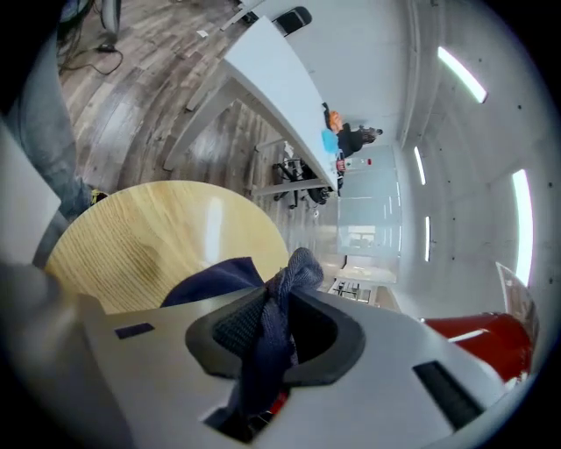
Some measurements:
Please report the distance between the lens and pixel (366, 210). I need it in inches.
176.7 inches
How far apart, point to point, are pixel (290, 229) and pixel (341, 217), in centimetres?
389.1 centimetres
